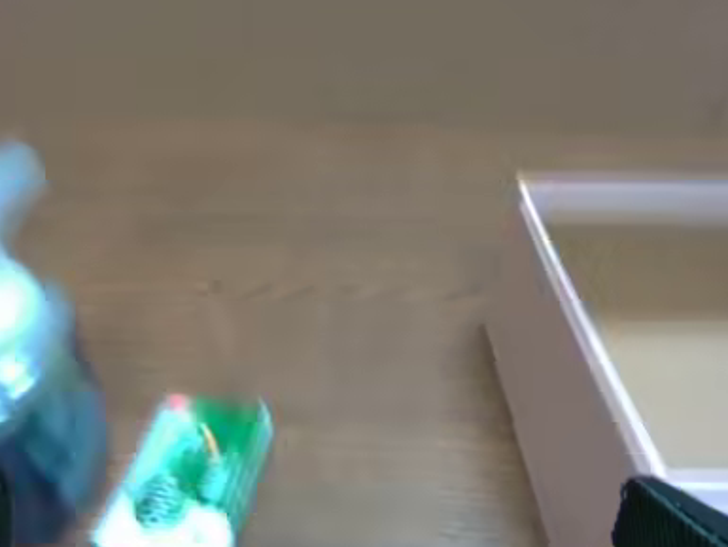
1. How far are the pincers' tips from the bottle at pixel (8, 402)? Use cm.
Distance is 17.5 cm.
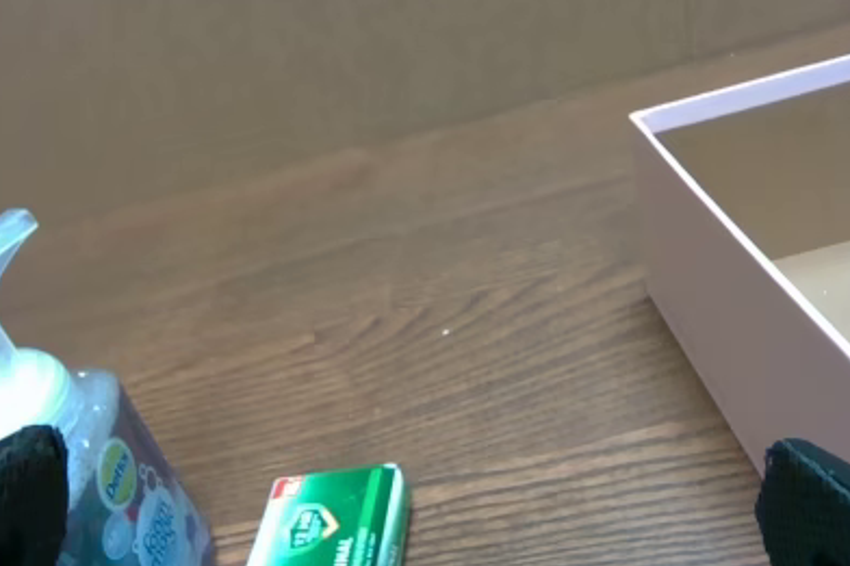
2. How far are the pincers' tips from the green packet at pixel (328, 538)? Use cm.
Distance is 18.3 cm.
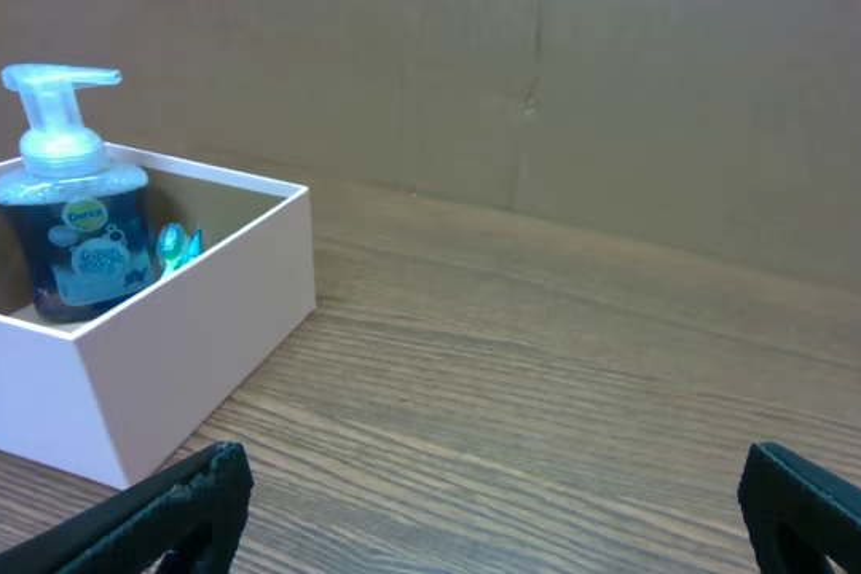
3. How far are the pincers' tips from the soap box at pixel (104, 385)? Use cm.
Distance is 22.1 cm.
